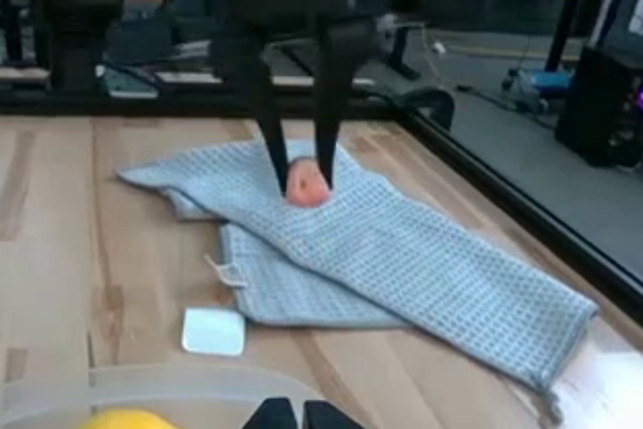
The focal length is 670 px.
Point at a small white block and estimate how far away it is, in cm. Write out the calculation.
Location: (215, 326)
Endpoints: (184, 329), (244, 334)
Span in the image = √((244 − 184)² + (334 − 329)²) = 60 px
Physical span ≈ 3.6 cm
Depth = focal length × physical span ÷ span in the image = 670 × 3.6 ÷ 60 = 40.2 cm
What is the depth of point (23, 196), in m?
0.538
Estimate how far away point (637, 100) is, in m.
3.273
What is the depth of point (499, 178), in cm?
63.0
